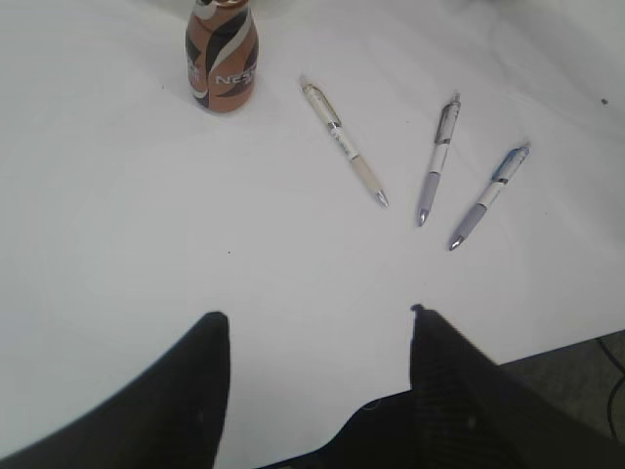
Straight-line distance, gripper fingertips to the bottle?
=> 28.3 centimetres
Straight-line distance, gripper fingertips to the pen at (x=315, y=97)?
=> 37.0 centimetres
